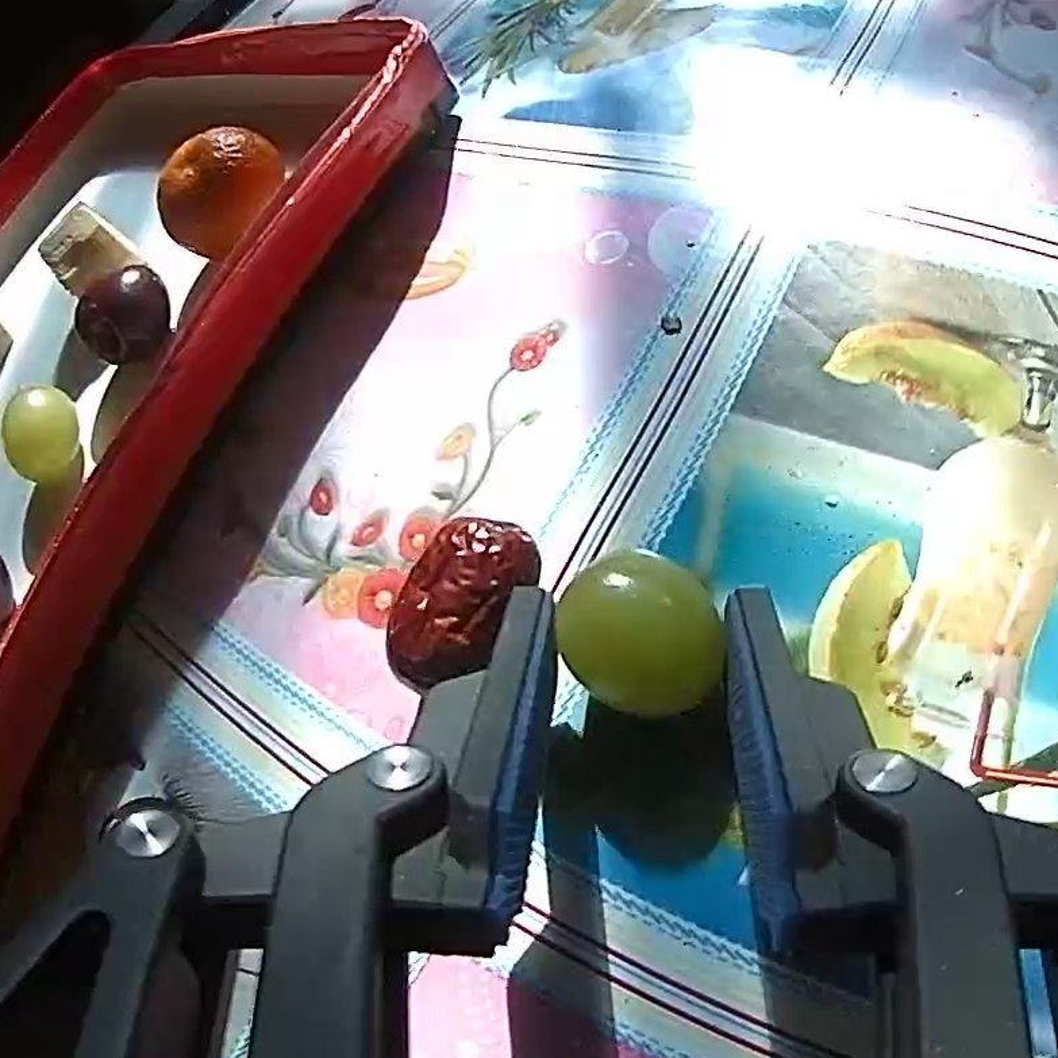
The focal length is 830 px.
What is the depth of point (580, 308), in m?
0.171
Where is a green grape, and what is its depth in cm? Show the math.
Location: (639, 628)
Edge pixels: (640, 551), (640, 716)
Span in pixels = 716 − 551 = 165 px
True span ≈ 2.4 cm
Distance from the camera = focal length × true span ÷ span in pixels = 830 × 2.4 ÷ 165 = 12.1 cm
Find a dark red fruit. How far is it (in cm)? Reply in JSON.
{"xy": [451, 604], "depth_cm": 12.3}
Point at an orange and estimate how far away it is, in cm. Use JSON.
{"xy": [219, 177], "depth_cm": 18.7}
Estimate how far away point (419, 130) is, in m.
0.208
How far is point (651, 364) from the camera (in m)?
0.160
